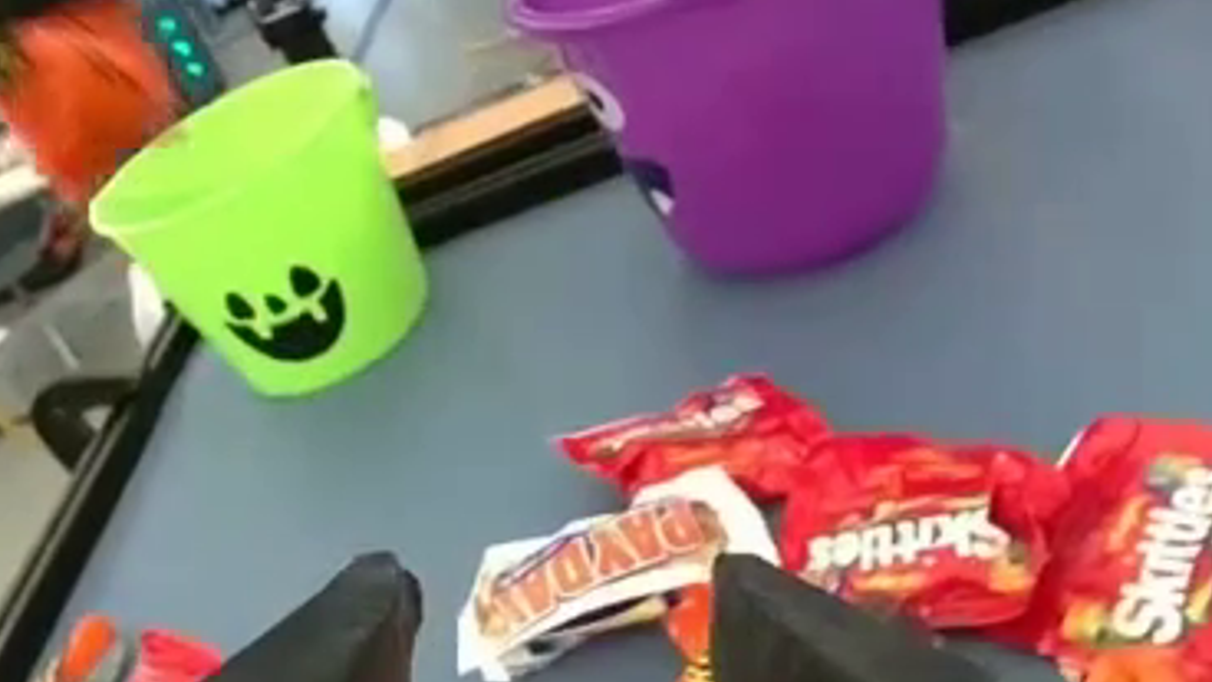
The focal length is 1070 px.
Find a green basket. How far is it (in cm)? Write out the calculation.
Pixel: (248, 209)
Endpoints: (191, 323), (375, 139)
Apparent size = sqrt((375 - 191)^2 + (323 - 139)^2) = 260 px
Physical size ≈ 12.0 cm
Distance from the camera = focal length * physical size / apparent size = 1070 * 12.0 / 260 = 49.4 cm
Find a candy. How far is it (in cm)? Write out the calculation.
Pixel: (739, 426)
Endpoints: (588, 429), (815, 440)
Apparent size = sqrt((815 - 588)^2 + (440 - 429)^2) = 227 px
Physical size ≈ 7.7 cm
Distance from the camera = focal length * physical size / apparent size = 1070 * 7.7 / 227 = 36.3 cm
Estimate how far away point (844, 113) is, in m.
0.365
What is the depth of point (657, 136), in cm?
37.8
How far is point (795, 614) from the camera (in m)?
0.088
